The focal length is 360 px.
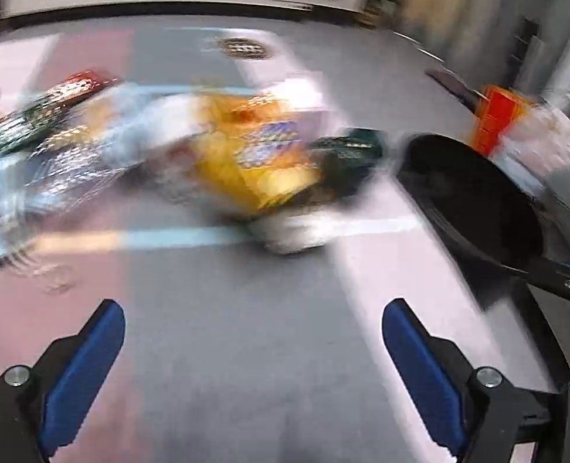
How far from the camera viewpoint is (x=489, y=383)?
0.070m

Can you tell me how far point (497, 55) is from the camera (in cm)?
173.3

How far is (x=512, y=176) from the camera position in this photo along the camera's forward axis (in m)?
0.956

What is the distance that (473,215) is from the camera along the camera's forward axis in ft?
1.592

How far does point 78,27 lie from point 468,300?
1.829 metres

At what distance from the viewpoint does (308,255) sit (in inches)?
10.58

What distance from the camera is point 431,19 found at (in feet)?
6.818

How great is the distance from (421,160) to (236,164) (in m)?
0.322

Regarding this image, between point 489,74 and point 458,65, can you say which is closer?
point 489,74

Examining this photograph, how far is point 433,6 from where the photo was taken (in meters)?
2.026

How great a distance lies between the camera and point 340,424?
0.635ft

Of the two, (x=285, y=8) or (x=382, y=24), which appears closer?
(x=285, y=8)

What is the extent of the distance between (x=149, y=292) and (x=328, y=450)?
14.8 cm

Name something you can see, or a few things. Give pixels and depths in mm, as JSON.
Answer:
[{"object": "desk", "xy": [208, 358], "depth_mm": 201}]

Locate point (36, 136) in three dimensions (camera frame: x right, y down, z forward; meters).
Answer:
(-0.194, -0.072, 0.228)

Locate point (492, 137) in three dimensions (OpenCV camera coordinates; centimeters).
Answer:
(73.7, -31.4, 108.8)

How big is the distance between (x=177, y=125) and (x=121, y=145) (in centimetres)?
4.3

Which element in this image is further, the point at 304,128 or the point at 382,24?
the point at 382,24
